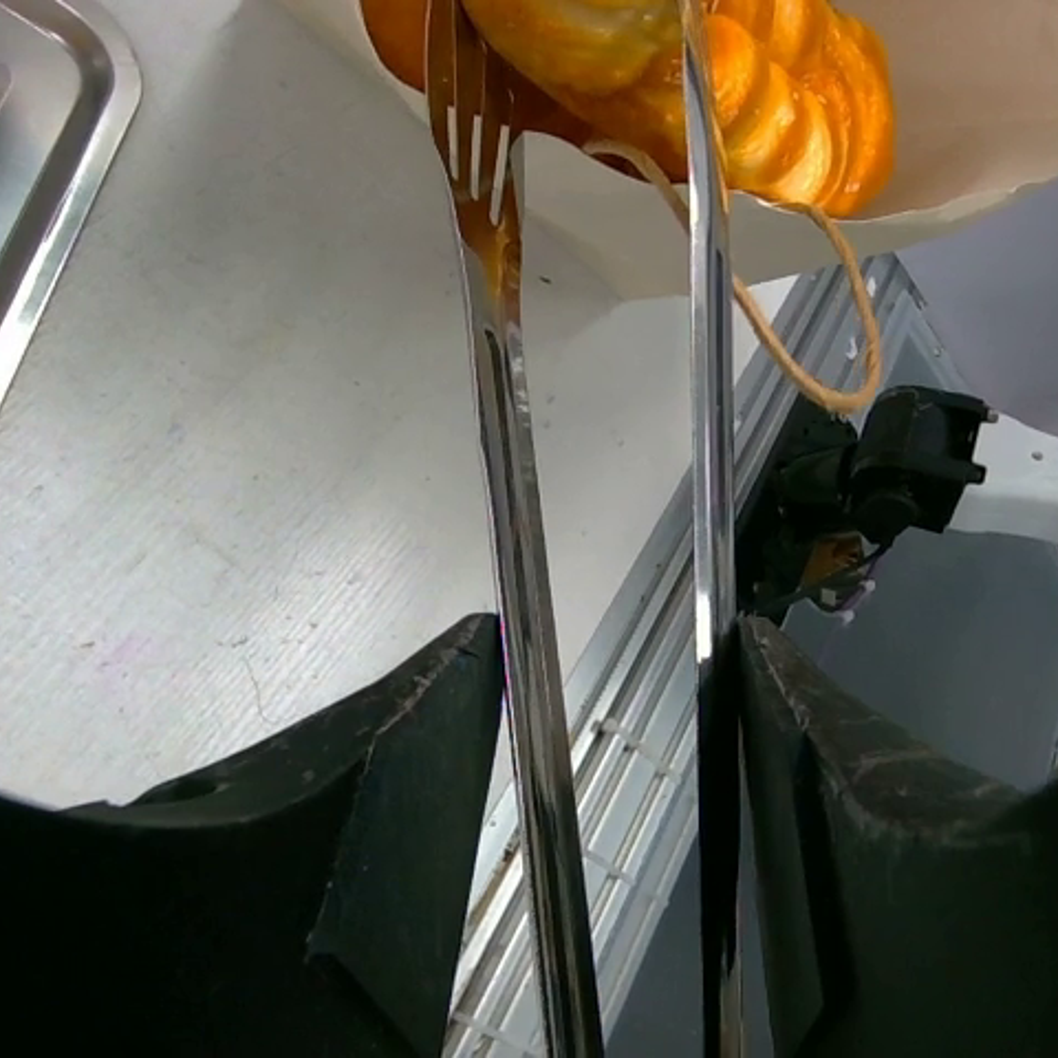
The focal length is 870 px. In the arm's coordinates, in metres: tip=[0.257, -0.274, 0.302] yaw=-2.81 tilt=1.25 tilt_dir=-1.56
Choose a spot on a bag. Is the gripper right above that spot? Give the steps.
Bag: at (1017, 89)
Where the gripper would land: (170, 695)
Error right in the picture ≈ 0.231 m
Error up in the picture ≈ 0.255 m
Picture right, in the arm's axes = (cos(yaw), sin(yaw)) = (cos(-2.81), sin(-2.81)) = (-0.946, -0.326)
Picture up, in the arm's axes = (-sin(yaw), cos(yaw)) = (0.326, -0.946)
Move = error right · picture right + error up · picture up = 0.231 · (-0.946, -0.326) + 0.255 · (0.326, -0.946) = (-0.135, -0.317) m
New position = tip + move = (0.257, -0.274) + (-0.135, -0.317) = (0.122, -0.591) m
Length of the move = √((-0.135)² + (-0.317)²) = 0.345 m
Lined up (within 0.02 m)? 0.345 ≥ 0.02, so no
